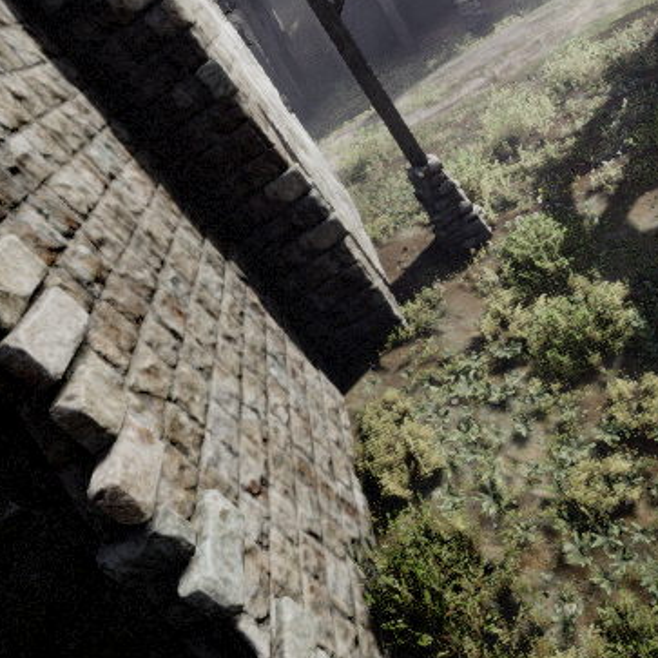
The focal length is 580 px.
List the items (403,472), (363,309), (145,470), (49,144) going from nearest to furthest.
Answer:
(145,470) → (49,144) → (403,472) → (363,309)

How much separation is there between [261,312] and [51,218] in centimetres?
341

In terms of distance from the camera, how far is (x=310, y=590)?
479cm

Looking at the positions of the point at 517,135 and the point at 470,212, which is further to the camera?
the point at 517,135

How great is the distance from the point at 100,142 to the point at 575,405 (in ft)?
19.7

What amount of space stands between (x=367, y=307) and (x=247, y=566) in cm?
504

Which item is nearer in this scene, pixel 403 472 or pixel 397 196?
pixel 403 472

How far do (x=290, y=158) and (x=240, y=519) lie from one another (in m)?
5.20

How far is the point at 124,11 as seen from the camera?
6238 millimetres

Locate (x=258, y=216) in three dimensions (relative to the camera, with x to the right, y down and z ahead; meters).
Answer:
(-0.96, -1.55, 7.76)

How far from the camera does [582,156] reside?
33.8ft

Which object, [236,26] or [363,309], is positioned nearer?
[363,309]

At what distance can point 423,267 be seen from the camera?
33.2 feet

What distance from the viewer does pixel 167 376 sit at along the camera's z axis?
457cm

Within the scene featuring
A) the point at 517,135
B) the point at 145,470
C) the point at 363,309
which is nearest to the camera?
the point at 145,470

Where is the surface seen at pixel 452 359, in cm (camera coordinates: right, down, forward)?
(167, 38, 791)

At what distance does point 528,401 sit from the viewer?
6.99 m

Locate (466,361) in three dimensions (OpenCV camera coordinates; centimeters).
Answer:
(186, 40, 790)

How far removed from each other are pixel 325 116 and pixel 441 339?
15.1m

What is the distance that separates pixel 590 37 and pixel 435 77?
194 inches

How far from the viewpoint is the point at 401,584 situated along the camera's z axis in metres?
5.56

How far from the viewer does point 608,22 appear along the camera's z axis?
13.2 meters

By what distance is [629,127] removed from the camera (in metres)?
10.1
